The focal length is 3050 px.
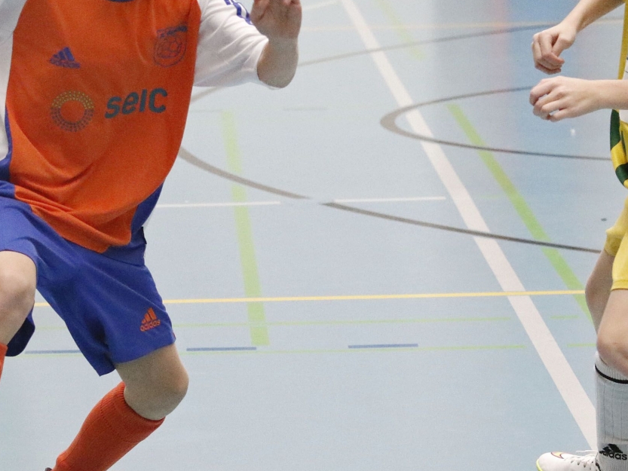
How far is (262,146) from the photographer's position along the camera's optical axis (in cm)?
1317

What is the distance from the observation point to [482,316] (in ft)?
28.2

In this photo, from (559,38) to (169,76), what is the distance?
80 centimetres

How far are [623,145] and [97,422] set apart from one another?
3.77 feet

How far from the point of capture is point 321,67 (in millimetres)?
16786

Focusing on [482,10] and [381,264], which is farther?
[482,10]

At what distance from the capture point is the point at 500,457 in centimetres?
669

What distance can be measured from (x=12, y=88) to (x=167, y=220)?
5.32 metres

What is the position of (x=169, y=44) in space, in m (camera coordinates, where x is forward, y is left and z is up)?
(5.61, 0.27, 0.35)

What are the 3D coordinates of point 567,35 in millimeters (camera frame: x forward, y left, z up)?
(5936, -491, 387)

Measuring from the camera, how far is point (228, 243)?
1026cm

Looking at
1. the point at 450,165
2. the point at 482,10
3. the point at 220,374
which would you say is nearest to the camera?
the point at 220,374

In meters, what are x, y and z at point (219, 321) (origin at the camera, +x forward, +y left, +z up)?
(8.65, 0.27, -0.24)

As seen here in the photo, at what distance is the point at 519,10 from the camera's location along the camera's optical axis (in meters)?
20.1

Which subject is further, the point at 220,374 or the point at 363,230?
the point at 363,230

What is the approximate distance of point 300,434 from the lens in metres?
6.96

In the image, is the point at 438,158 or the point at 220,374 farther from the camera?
the point at 438,158

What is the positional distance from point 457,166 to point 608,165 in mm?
597

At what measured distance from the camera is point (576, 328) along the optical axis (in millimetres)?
8368

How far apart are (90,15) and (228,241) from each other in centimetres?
484

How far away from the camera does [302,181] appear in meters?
11.9

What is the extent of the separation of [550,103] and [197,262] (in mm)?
4702

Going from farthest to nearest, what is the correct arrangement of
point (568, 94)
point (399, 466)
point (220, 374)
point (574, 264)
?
point (574, 264)
point (220, 374)
point (399, 466)
point (568, 94)
